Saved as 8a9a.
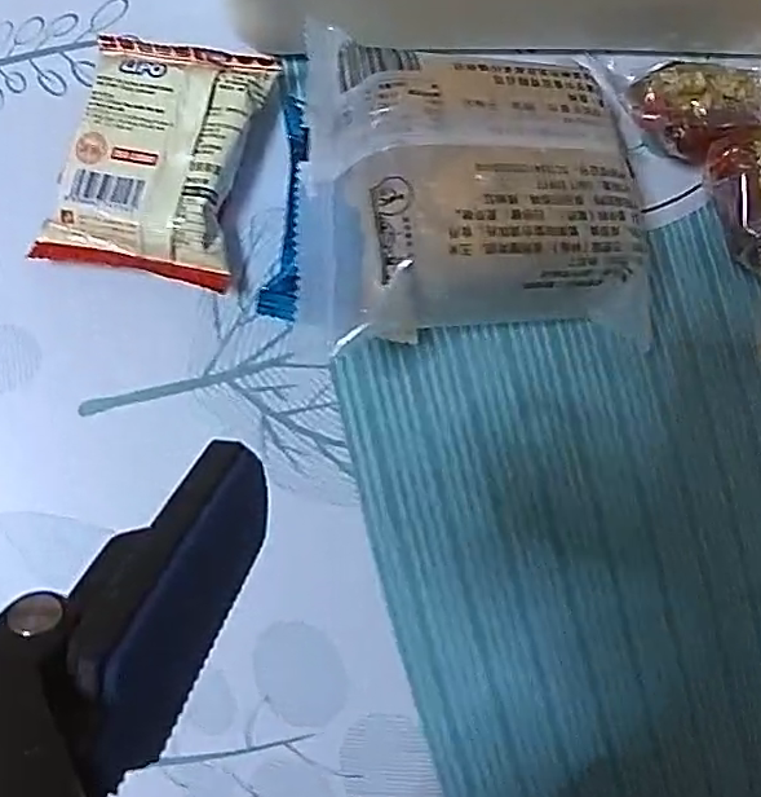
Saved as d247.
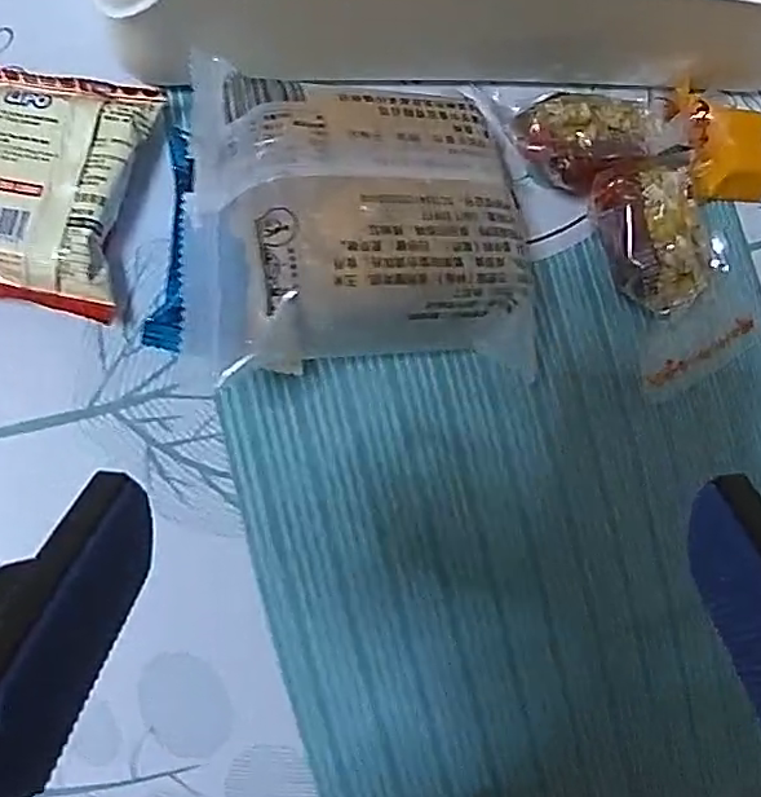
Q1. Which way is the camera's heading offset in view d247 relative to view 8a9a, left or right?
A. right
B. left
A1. A. right

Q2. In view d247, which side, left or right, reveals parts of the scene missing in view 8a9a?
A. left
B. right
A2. B. right

